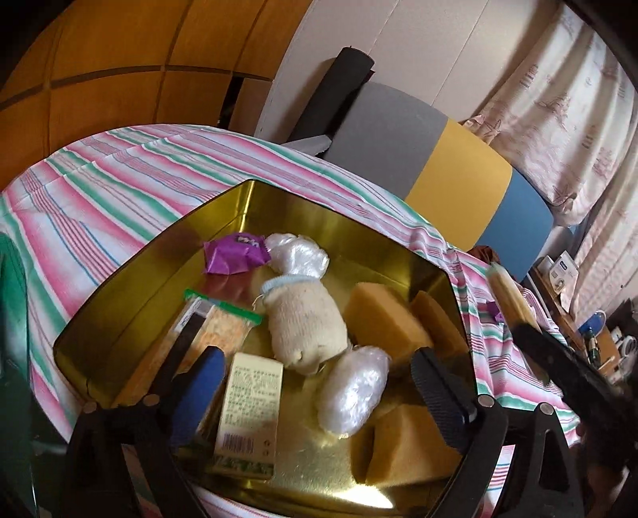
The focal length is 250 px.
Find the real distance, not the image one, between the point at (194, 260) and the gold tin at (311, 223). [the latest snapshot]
14.3 cm

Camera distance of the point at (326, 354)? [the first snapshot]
15.5 cm

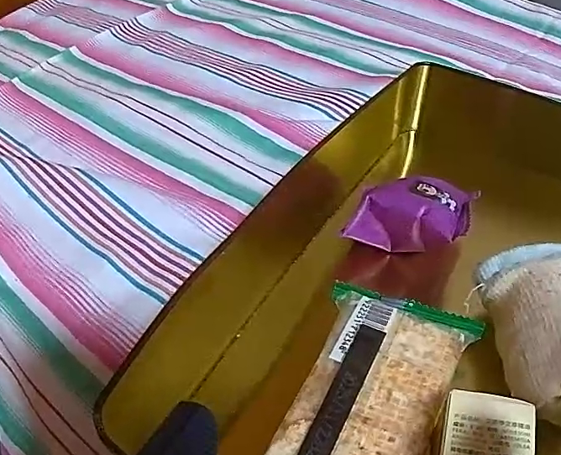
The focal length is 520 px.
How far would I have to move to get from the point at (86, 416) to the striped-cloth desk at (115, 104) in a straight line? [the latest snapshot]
23.2 cm

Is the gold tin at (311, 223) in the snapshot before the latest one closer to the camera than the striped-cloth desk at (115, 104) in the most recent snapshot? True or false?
True

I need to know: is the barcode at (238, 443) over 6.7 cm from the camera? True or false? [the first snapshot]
True

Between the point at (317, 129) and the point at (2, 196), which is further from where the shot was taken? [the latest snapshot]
The point at (317, 129)

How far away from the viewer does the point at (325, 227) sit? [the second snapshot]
26.2 cm

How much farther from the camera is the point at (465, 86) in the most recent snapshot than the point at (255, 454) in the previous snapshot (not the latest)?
19.8 cm

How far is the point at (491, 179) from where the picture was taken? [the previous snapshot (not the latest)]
77.9 cm

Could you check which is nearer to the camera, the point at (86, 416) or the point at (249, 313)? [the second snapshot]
The point at (86, 416)

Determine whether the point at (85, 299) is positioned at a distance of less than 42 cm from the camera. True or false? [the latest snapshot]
True

